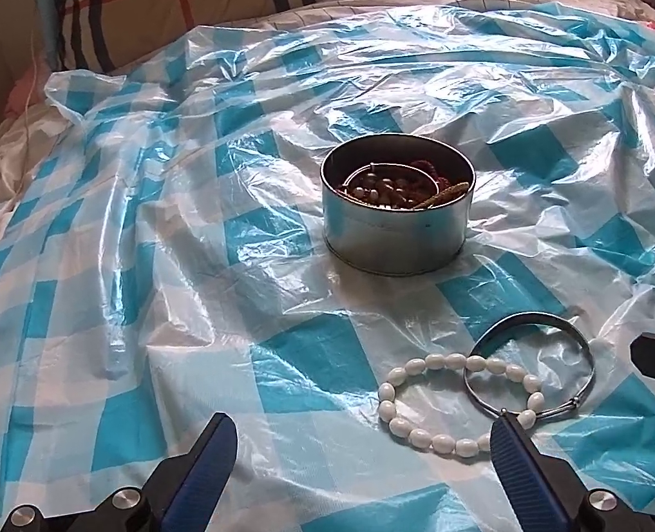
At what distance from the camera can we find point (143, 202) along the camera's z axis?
0.32 metres

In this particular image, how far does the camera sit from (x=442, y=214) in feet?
0.69

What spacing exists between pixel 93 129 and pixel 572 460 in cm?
63.6

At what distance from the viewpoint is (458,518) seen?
109mm

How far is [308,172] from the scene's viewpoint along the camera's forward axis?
314mm

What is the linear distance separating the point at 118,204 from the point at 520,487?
14.48 inches

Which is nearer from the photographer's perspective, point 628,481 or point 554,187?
point 628,481

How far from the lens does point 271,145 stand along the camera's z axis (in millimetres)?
344

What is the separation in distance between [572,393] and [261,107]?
1.296ft

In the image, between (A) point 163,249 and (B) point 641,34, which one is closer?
(A) point 163,249

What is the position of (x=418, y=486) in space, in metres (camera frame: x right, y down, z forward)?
(0.032, 0.079, 0.124)

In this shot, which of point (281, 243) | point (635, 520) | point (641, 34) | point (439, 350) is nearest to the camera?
point (635, 520)

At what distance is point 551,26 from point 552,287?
67.0 centimetres

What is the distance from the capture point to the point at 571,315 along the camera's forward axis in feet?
0.60

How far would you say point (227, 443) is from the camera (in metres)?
0.11

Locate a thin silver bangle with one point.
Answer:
[532, 363]

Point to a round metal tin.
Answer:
[397, 205]

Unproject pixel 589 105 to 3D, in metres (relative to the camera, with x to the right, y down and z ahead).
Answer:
(0.254, -0.171, 0.311)

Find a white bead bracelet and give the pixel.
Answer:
(429,405)

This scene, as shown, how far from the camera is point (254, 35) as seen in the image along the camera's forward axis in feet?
2.18
